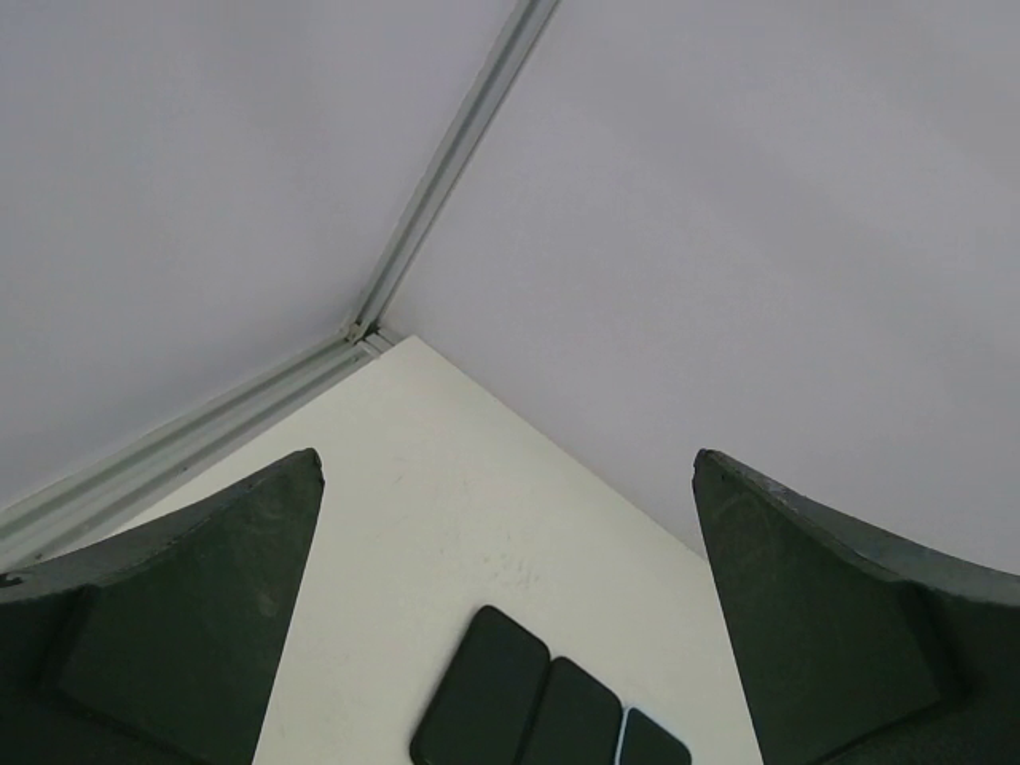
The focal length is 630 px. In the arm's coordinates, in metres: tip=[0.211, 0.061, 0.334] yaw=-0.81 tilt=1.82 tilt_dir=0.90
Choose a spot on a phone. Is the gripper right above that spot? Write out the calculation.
Phone: at (480, 716)
Where the gripper would land: below the picture
Offset right in the picture ≈ 0.155 m
Offset up in the picture ≈ 0.126 m
Picture right, in the arm's axes = (cos(yaw), sin(yaw)) = (cos(-0.81), sin(-0.81)) = (0.689, -0.724)
Picture up, in the arm's axes = (-sin(yaw), cos(yaw)) = (0.724, 0.689)
Move = offset right × picture right + offset up × picture up = 0.155 × (0.689, -0.724) + 0.126 × (0.724, 0.689) = (0.198, -0.025) m
New position = tip + move = (0.211, 0.061) + (0.198, -0.025) = (0.409, 0.036) m
Distance to move = √(0.198² + (-0.025)²) = 0.200 m
Lined up (within 0.02 m)? 0.200 ≥ 0.02, so no
